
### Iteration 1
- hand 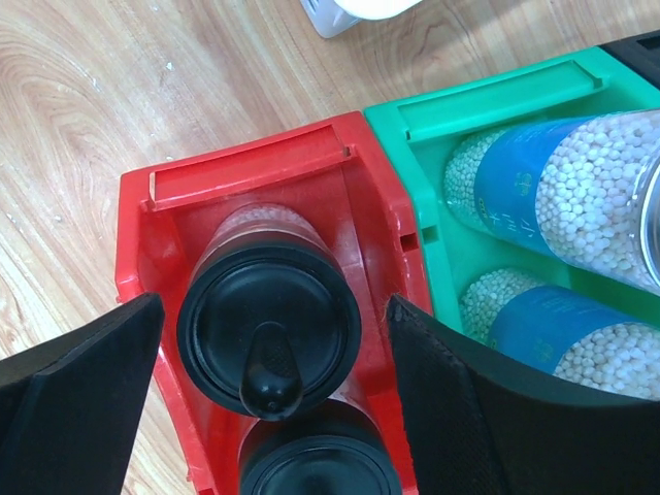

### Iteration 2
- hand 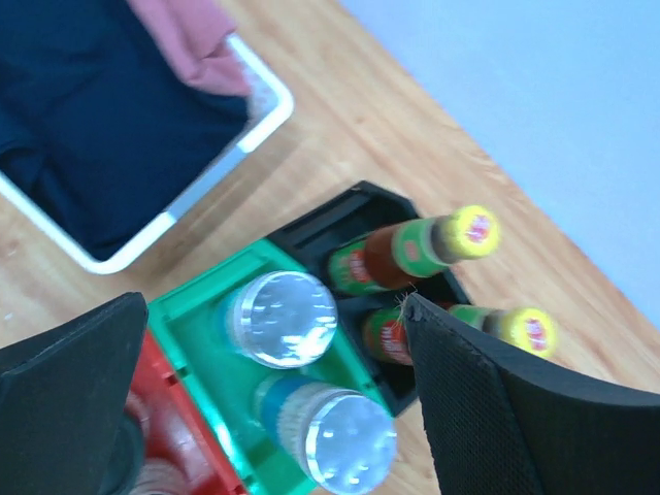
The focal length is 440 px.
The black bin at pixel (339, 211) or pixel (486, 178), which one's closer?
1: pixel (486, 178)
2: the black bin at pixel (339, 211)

2

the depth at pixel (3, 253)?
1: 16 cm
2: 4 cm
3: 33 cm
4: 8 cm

3

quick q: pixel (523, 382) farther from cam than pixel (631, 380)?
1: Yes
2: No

2

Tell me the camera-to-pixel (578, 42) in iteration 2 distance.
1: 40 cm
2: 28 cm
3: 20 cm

1

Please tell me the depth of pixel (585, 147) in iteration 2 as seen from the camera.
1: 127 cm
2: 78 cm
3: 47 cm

3

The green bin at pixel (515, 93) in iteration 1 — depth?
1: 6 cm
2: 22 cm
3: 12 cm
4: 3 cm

2

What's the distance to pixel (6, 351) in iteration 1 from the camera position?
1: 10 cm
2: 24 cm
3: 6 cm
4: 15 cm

2

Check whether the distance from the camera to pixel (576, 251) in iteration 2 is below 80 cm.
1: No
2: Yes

2

